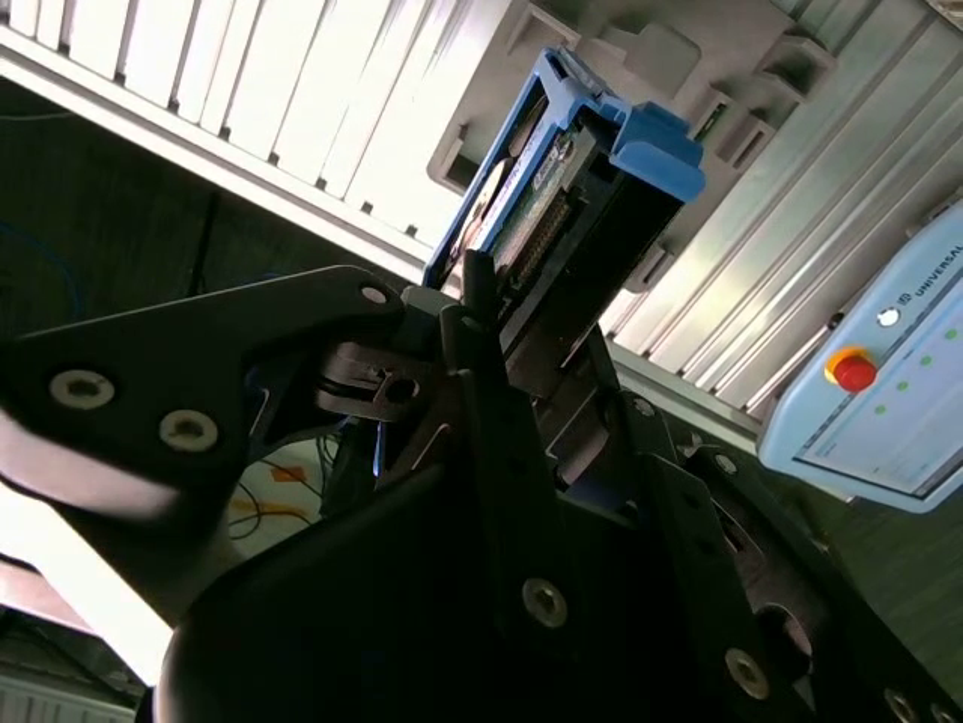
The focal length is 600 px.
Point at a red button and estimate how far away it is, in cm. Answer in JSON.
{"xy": [853, 372], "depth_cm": 47.9}
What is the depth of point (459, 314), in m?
0.117
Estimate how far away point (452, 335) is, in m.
0.110
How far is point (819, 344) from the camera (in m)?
0.531
